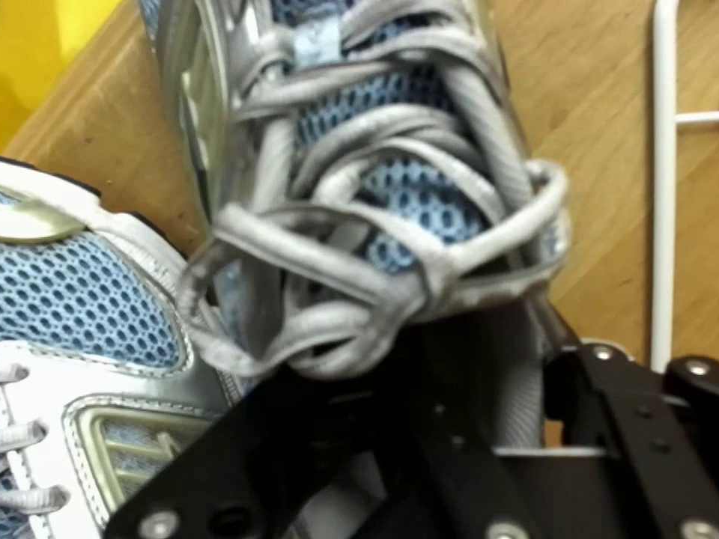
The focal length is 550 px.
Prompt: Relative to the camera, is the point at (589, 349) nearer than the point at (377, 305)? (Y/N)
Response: N.

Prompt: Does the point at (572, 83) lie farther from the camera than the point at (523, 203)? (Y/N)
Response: Y.

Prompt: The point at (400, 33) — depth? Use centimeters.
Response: 10

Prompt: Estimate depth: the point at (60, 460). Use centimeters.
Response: 15

